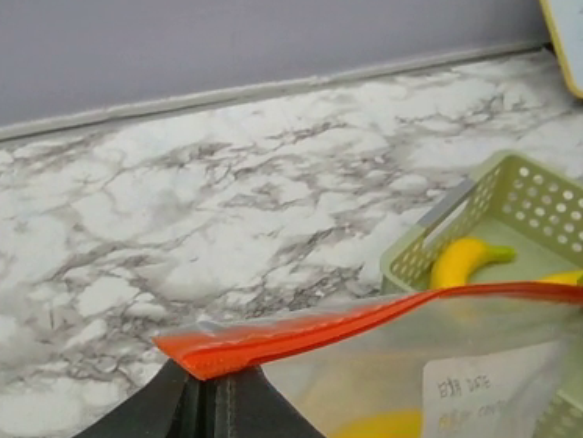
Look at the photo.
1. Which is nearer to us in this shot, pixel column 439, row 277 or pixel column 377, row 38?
pixel column 439, row 277
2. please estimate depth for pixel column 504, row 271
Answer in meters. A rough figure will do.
0.60 m
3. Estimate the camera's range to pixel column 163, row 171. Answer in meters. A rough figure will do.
0.68 m
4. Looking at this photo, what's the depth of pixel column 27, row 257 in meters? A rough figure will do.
0.59 m
